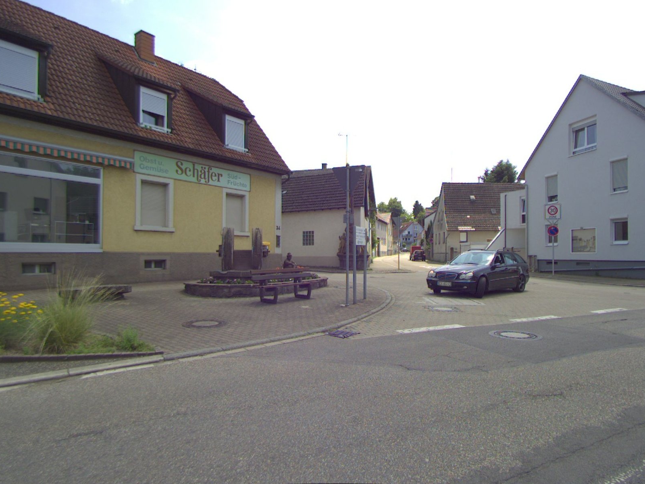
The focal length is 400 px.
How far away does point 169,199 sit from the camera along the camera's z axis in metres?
14.6

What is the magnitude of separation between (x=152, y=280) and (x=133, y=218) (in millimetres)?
2125

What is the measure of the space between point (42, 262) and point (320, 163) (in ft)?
133

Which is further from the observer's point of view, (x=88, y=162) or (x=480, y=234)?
(x=480, y=234)

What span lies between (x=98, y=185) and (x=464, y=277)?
457 inches

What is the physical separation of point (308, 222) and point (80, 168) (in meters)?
15.8

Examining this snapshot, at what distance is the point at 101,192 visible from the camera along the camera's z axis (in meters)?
12.8

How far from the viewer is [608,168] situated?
69.6ft

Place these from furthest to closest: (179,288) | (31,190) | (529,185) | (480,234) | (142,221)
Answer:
(480,234) → (529,185) → (31,190) → (142,221) → (179,288)

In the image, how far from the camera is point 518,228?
3655 centimetres

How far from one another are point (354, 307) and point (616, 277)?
16686 mm

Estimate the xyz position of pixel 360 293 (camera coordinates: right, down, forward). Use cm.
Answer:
(105, 136, 1088)

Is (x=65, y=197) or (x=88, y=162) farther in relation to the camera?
(x=65, y=197)

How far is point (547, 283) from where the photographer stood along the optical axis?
1562 centimetres

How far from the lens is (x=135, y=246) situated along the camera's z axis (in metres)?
13.6

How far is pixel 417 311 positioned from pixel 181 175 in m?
10.4

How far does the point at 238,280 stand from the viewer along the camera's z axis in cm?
1118

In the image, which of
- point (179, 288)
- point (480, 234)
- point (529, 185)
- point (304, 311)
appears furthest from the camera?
point (480, 234)

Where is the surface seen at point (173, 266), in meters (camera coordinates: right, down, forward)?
(-5.40, 0.87, 14.61)

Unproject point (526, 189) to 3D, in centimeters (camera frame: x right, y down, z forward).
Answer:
(1399, -343, 2675)

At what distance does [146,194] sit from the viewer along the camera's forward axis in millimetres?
14126

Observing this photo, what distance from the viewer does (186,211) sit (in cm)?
1507
